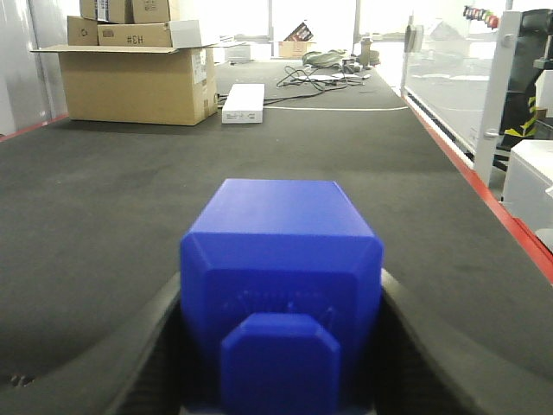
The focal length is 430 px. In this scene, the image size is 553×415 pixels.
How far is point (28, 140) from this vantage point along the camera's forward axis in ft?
4.09

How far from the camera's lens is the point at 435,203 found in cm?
81.9

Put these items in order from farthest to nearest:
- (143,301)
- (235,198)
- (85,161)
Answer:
1. (85,161)
2. (143,301)
3. (235,198)

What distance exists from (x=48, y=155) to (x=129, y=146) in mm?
198

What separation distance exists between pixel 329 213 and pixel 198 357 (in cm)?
4.7

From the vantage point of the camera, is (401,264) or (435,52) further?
(435,52)

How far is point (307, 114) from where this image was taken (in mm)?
1574

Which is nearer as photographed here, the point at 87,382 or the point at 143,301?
the point at 87,382

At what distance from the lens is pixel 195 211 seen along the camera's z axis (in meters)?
0.79

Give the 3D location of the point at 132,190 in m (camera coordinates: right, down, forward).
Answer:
(-0.300, -0.007, 0.886)

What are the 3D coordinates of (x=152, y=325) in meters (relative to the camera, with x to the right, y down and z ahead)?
(-0.027, 0.028, 0.091)

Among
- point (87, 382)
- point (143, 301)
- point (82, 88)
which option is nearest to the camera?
point (87, 382)

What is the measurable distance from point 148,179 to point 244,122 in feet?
1.86

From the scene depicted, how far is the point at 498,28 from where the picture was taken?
882 mm

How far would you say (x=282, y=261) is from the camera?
91 millimetres

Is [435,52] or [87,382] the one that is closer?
[87,382]

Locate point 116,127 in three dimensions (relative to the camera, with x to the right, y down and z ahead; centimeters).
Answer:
(-52.1, -21.6, 138.6)

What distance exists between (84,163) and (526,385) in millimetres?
1108

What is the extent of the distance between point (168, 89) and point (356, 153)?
2.122ft

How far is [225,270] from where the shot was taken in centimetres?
8.9

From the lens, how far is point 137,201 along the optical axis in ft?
2.75

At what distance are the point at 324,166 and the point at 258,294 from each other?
37.39 inches

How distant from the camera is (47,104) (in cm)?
154.2
